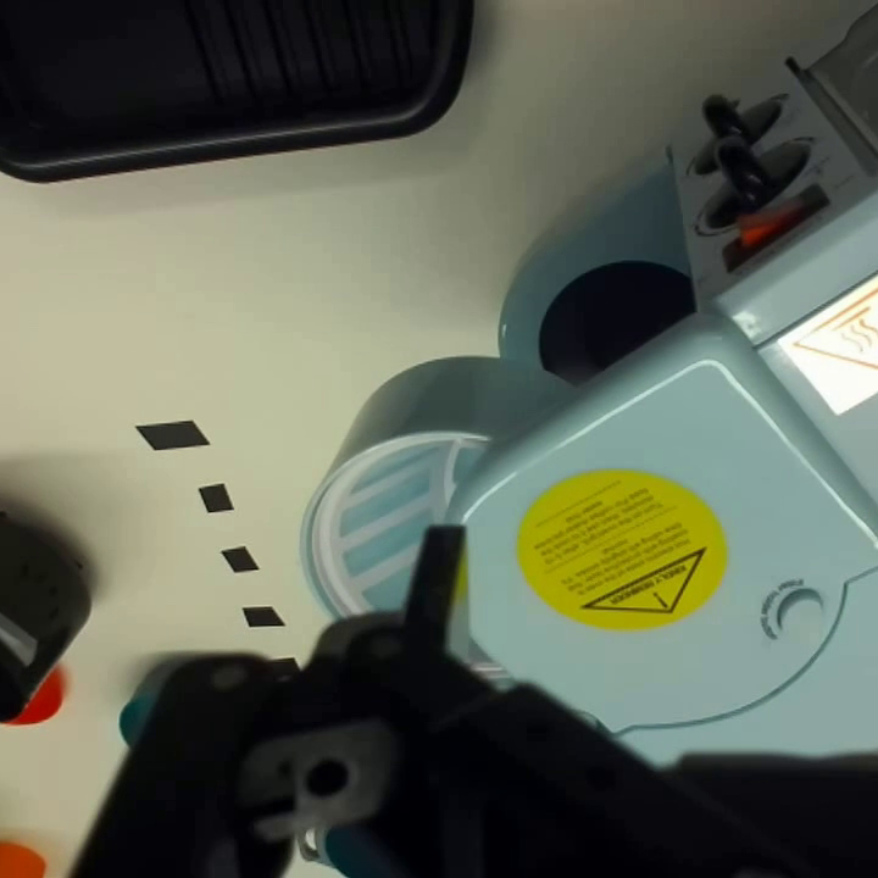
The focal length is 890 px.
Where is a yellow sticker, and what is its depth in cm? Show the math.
Location: (621, 544)
Opposite edges: (517, 549), (726, 549)
Size in the image = 726 − 517 = 209 px
Actual size ≈ 6.6 cm
Depth = focal length × actual size / size in the image = 890 × 6.6 / 209 = 28.1 cm
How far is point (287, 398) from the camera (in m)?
0.502
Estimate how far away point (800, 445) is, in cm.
25.6
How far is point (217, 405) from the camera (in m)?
0.509
